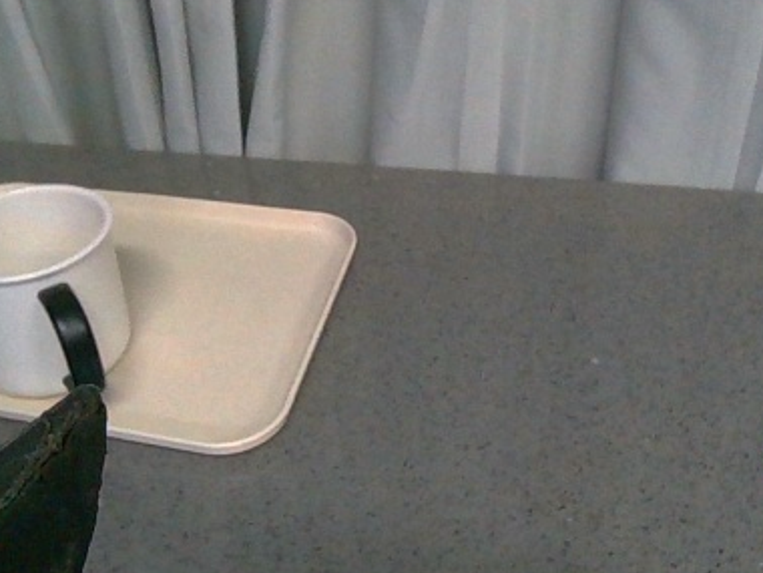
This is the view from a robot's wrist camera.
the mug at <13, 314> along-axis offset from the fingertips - 255 mm
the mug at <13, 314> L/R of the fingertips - left
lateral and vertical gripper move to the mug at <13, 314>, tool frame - left: 192 mm, then down: 169 mm
